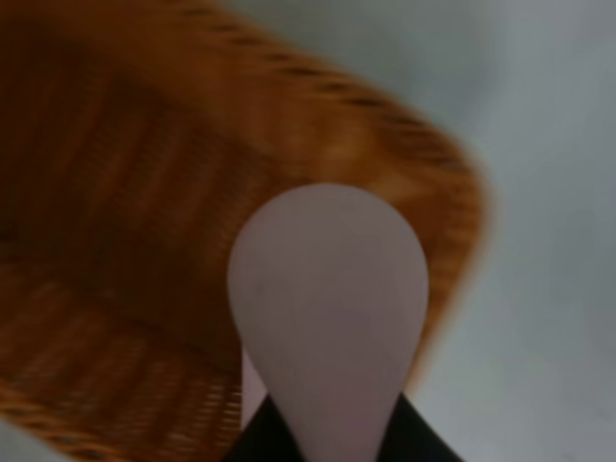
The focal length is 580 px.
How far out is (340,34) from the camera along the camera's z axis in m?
0.317

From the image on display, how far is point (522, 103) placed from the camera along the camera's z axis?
12.70 inches

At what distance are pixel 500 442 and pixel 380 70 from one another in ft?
0.708

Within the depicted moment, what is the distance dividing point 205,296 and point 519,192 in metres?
0.182

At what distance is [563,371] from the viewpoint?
0.328 metres

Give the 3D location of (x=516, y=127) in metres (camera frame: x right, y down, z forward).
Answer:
(0.113, -0.057, 0.323)

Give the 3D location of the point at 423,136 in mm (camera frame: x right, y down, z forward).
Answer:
(46, -39, 238)

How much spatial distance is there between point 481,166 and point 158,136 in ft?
0.579

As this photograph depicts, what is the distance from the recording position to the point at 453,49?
1.052ft

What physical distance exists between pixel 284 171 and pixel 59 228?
0.411ft

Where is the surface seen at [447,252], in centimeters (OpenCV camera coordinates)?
(5.6, 0.8, 23.9)

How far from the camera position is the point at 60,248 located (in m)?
0.320

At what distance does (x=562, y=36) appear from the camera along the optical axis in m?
0.322

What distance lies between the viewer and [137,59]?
310mm

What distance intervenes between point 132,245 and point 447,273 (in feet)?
0.567

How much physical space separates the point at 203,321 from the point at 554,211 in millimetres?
203

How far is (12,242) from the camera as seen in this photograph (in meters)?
0.320

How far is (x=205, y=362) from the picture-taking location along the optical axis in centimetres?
32.0
